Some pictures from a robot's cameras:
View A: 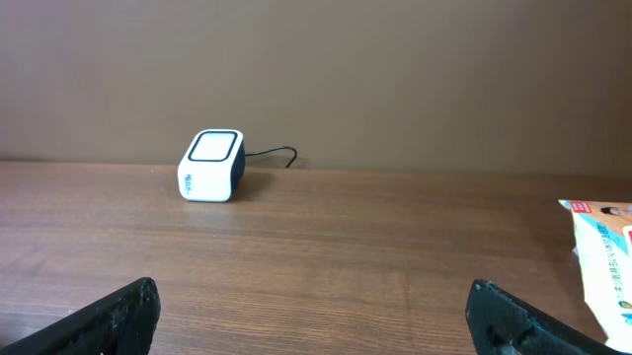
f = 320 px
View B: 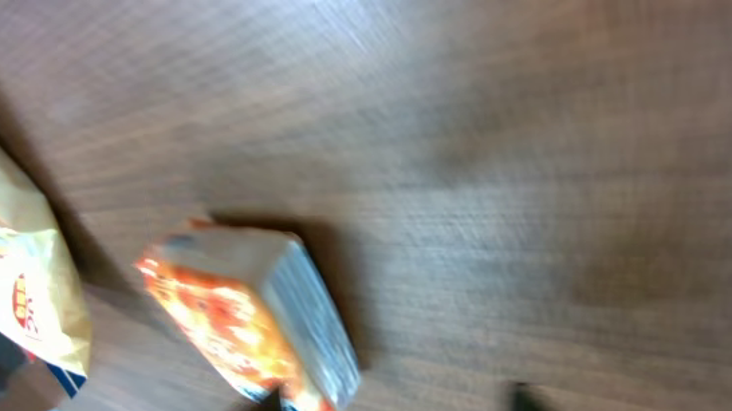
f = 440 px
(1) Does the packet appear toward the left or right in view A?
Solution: right
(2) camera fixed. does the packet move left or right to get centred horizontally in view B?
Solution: right
